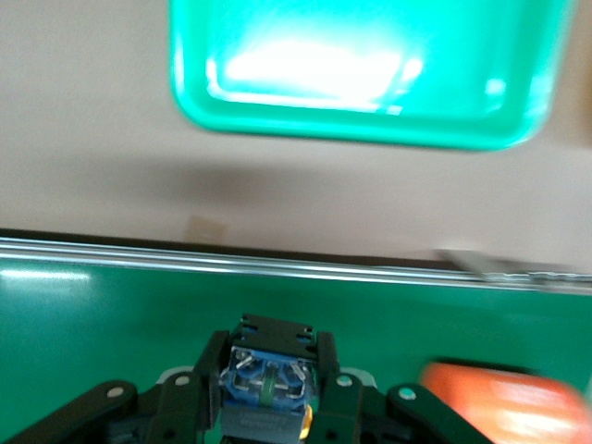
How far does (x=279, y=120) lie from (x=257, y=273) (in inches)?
4.01

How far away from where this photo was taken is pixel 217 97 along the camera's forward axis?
24.9cm

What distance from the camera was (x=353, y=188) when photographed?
278 millimetres

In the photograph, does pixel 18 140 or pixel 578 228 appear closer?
pixel 18 140

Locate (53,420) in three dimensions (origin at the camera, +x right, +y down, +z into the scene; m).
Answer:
(-0.067, 0.054, 0.097)

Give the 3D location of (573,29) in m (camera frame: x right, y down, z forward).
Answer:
(0.200, -0.141, 0.258)

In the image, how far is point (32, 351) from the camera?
219 mm

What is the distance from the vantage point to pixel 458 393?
0.236m

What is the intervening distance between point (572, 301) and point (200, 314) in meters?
0.246

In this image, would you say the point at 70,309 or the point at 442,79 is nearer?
the point at 70,309

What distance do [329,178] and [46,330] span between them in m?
0.212

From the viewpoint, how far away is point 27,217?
26.8 centimetres

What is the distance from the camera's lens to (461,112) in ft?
0.872

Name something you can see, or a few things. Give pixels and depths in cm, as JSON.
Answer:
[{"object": "blue-bodied button", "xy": [265, 381], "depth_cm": 12.8}]

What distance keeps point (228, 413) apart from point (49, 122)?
0.241 metres

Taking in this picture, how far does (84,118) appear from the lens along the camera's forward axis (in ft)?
0.830

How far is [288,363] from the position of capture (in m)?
0.130

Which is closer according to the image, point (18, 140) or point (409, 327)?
point (409, 327)
